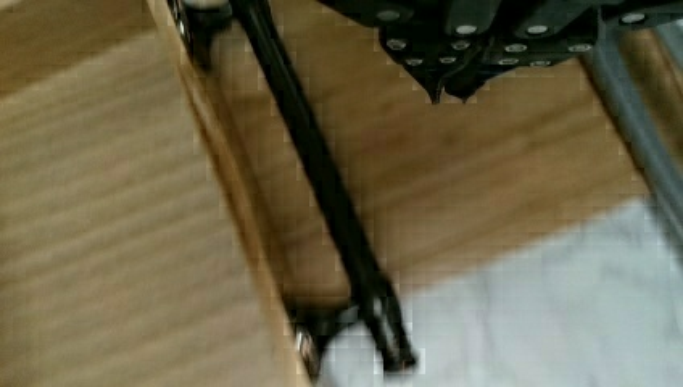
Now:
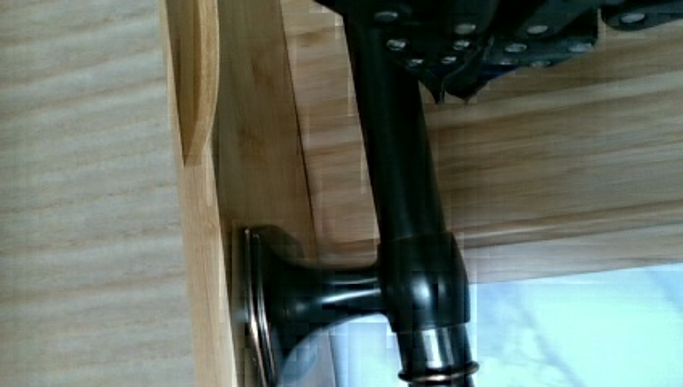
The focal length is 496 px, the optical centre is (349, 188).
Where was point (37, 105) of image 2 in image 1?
[31, 274]
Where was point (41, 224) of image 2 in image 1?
[52, 357]
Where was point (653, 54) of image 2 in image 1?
[409, 170]
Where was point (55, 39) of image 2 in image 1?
[35, 225]
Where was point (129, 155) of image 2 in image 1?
[110, 293]
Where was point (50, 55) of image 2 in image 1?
[34, 237]
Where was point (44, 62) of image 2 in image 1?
[30, 243]
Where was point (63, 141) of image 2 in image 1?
[57, 295]
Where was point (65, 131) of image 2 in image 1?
[57, 288]
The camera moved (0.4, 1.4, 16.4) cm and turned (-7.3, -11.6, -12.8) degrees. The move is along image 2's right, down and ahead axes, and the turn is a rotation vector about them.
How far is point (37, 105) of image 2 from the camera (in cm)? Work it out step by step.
In image 1: (31, 274)
Lens distortion: small
Corrected for the turn = (31, 274) rotated by (7.3, 11.6, 12.8) degrees = (156, 151)
Shift in x = 156 - 37 = 119 px
Pixels from centre = 156 - 349 = -193 px
Depth = (focal length * move right - pixels from centre * move ahead) / shift = (496 * 0.4 - (-193) * 16.4) / 119 = (198.4 - (-3165.2)) / 119 = 3363.6 / 119 = 28.3 cm
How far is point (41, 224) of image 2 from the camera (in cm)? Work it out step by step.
In image 1: (52, 357)
Lens distortion: small
Corrected for the turn = (52, 357) rotated by (7.3, 11.6, 12.8) degrees = (161, 226)
Shift in x = 161 - 41 = 120 px
Pixels from centre = 161 - 349 = -188 px
Depth = (focal length * move right - pixels from centre * move ahead) / shift = (496 * 0.4 - (-188) * 16.4) / 120 = (198.4 - (-3083.2)) / 120 = 3281.6 / 120 = 27.3 cm
